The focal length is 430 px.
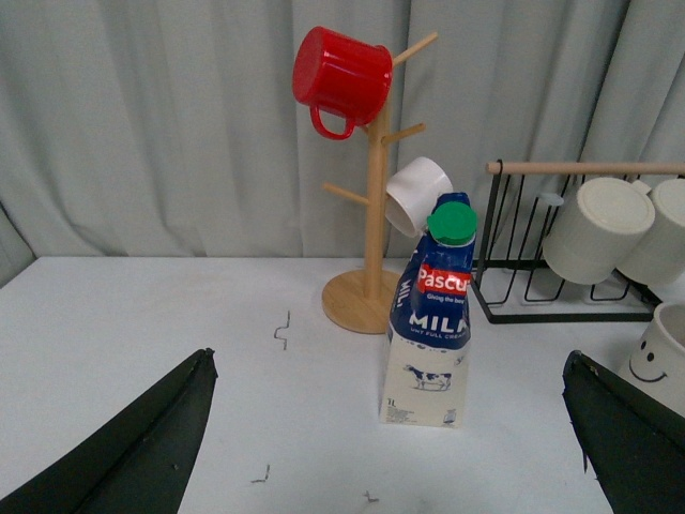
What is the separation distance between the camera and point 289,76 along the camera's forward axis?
485 millimetres

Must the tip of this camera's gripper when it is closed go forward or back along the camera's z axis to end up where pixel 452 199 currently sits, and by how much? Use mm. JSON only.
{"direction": "forward", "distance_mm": 204}

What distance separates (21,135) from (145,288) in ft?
0.769

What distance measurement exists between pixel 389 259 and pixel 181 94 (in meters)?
0.352

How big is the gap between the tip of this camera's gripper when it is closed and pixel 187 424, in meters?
0.045

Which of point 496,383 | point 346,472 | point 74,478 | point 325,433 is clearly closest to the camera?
point 74,478

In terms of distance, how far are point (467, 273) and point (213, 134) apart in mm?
364

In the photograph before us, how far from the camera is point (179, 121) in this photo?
1.644 feet

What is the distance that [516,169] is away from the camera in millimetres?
478

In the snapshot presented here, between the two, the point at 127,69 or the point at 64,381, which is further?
the point at 127,69

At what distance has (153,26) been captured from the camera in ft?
1.487

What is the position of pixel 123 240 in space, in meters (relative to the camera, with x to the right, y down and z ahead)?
(-0.319, -0.034, 0.619)

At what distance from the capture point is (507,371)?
1.473 feet

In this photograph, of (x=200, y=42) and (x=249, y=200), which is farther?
(x=249, y=200)

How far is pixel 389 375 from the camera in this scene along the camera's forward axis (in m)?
0.355

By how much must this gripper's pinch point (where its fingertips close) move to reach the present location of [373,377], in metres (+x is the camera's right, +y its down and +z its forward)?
(0.022, 0.096, 0.339)

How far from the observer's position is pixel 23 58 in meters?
0.469

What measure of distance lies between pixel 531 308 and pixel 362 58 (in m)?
0.364

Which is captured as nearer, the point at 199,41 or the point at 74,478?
the point at 74,478

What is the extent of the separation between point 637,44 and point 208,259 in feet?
1.972

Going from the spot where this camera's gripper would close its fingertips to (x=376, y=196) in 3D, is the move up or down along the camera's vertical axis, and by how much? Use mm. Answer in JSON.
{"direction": "up", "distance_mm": 93}

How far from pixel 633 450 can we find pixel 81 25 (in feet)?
1.859

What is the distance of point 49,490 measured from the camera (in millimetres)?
60

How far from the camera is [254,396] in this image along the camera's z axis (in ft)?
1.373

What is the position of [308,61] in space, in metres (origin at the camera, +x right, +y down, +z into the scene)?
(-0.030, -0.178, 0.374)

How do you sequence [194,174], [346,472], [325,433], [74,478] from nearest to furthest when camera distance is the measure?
[74,478] < [346,472] < [325,433] < [194,174]

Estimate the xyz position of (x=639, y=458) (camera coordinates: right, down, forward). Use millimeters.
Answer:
(54, 36, 77)
